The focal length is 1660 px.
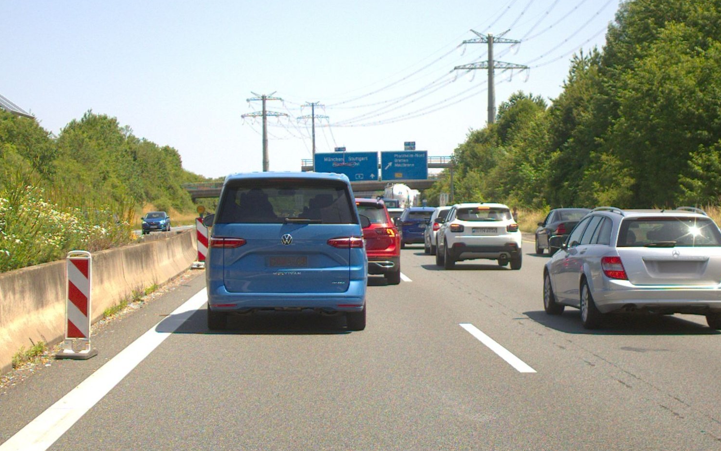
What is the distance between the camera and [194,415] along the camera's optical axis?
11.9 meters

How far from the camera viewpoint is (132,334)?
61.9 ft

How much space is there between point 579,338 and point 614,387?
190 inches

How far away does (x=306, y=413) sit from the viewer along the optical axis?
12.0 m

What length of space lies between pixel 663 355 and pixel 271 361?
3947 mm

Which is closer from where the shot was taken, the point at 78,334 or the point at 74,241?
the point at 78,334

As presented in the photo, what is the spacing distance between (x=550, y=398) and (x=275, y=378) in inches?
103

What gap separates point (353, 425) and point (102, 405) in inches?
81.1

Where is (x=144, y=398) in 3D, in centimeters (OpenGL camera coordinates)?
(-167, -133, -1278)

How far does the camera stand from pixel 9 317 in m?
14.9

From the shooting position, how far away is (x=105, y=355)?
15.9m

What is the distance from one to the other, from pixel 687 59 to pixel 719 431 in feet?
214

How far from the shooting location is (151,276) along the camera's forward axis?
27.0 meters

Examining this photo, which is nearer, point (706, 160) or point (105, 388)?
point (105, 388)

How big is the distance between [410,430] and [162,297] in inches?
602

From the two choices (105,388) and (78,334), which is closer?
(105,388)

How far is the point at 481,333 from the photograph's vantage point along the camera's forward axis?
19352 millimetres

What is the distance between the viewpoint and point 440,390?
44.1 feet

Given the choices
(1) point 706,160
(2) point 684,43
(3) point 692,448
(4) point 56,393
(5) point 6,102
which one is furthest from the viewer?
(2) point 684,43

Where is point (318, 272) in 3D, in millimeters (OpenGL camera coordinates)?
(-483, -537, -18839)

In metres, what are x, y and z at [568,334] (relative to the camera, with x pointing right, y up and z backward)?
(2.43, -1.26, -19.39)

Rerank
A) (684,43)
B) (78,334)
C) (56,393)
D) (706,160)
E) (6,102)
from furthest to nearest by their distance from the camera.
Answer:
(684,43) → (706,160) → (6,102) → (78,334) → (56,393)

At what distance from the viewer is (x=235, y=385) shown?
13.6 m
